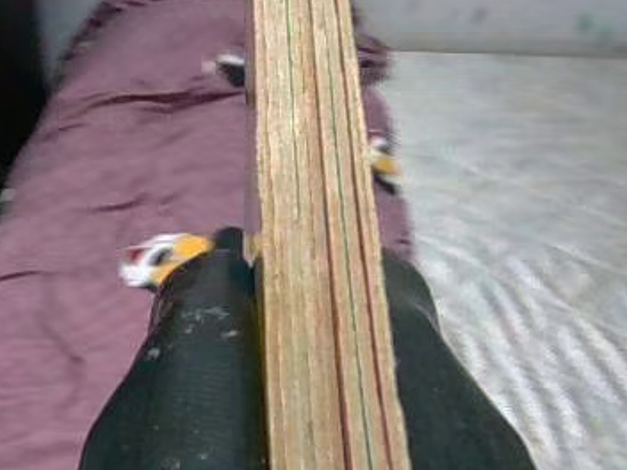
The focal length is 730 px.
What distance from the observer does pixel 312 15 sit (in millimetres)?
92

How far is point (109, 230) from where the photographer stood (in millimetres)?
748

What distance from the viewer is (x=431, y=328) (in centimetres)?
7.7

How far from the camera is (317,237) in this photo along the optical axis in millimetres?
74

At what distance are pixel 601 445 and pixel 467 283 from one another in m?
0.209

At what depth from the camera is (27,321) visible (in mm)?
629

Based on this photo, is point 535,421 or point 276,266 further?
point 535,421

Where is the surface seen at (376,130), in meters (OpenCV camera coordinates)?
(0.080, -0.136, 0.966)

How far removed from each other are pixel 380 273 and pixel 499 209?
820 millimetres

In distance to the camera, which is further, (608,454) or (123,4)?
(123,4)

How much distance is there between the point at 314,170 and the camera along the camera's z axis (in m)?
0.079

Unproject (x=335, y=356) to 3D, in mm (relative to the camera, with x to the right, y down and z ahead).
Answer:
(2, 11, 67)

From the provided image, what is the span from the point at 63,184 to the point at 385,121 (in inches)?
17.32

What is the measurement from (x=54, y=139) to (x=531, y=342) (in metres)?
0.605

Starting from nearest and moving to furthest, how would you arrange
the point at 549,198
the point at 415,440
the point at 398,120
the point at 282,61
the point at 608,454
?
the point at 415,440 < the point at 282,61 < the point at 608,454 < the point at 549,198 < the point at 398,120

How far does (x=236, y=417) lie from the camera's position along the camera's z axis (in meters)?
0.063

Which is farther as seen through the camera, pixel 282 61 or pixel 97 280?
pixel 97 280

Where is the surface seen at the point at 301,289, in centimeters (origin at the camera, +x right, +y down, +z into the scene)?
(-0.1, 0.5, 7.0)

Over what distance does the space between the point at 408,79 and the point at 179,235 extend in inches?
23.41

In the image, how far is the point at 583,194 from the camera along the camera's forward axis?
35.85 inches

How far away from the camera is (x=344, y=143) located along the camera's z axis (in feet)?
0.268

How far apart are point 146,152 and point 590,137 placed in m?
0.607

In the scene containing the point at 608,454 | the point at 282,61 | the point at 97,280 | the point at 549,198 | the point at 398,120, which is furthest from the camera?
the point at 398,120
